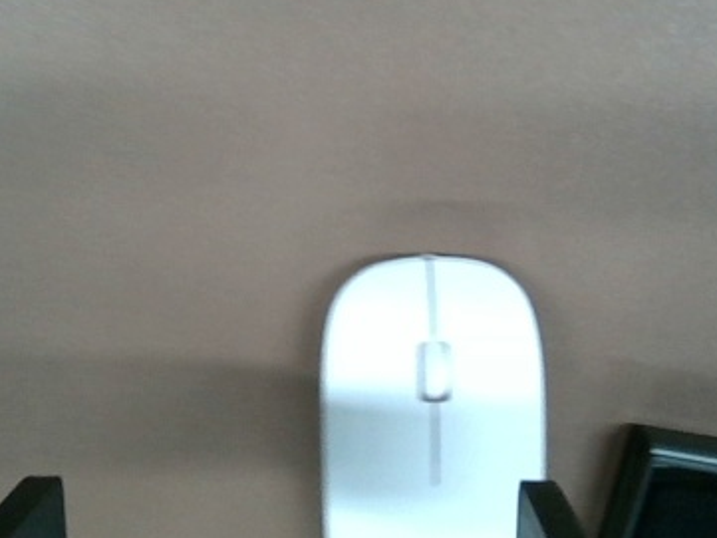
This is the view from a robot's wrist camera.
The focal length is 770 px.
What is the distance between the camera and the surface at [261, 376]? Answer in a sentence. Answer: From where the picture was taken, the surface at [261, 376] is about 219 millimeters away.
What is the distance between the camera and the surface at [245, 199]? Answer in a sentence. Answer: From where the picture was taken, the surface at [245, 199] is about 206 millimeters away.
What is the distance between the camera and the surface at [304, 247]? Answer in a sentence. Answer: From where the picture was taken, the surface at [304, 247] is about 210 millimeters away.
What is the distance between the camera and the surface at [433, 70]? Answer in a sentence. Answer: From where the picture was taken, the surface at [433, 70] is about 197 millimeters away.
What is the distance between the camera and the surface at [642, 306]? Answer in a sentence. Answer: From where the picture was taken, the surface at [642, 306] is about 214 millimeters away.
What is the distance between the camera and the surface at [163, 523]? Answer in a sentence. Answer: From where the picture was taken, the surface at [163, 523] is about 230 millimeters away.
